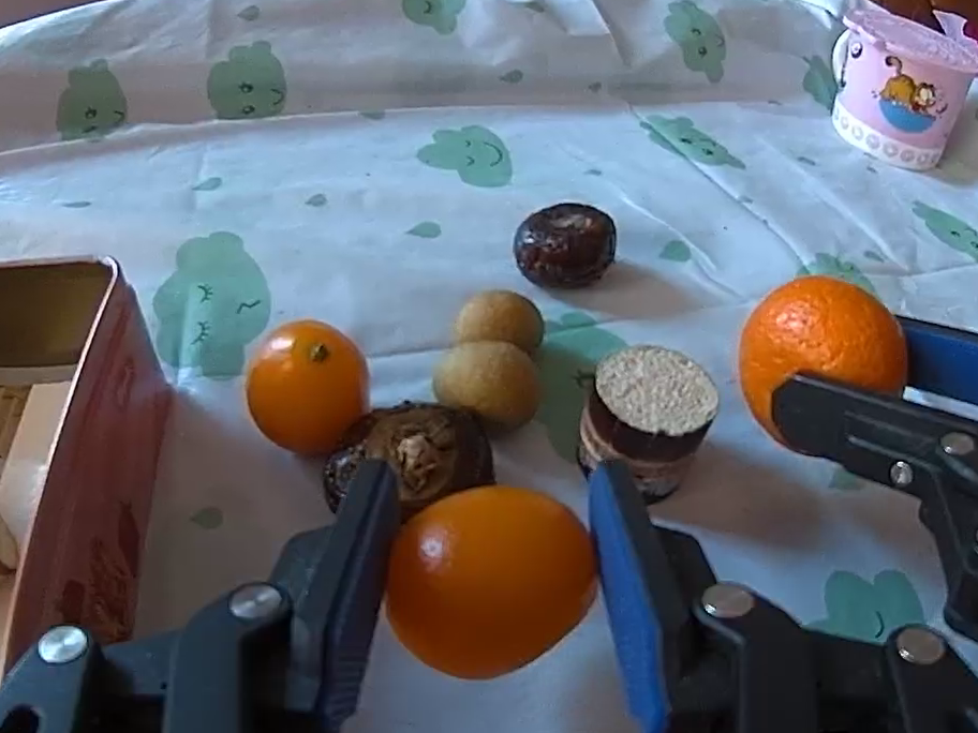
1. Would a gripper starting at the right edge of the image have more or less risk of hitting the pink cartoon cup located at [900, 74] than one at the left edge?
more
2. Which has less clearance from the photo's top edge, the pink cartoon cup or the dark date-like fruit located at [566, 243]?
the pink cartoon cup
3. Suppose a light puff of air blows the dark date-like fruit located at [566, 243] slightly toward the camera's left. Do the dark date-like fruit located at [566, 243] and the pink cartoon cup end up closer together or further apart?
further apart
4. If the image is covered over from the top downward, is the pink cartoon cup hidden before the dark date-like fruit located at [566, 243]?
yes
